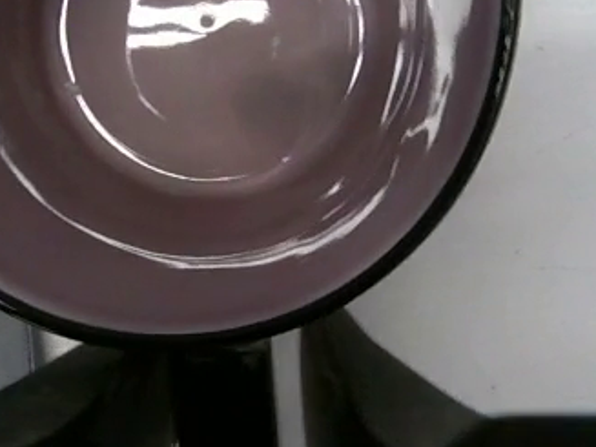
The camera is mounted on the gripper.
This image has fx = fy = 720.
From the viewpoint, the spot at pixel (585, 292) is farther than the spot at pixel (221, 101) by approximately 37mm.
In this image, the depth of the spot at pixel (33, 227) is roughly 110mm.
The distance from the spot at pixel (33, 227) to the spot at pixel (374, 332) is 100mm.
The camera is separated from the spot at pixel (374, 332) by 185mm.
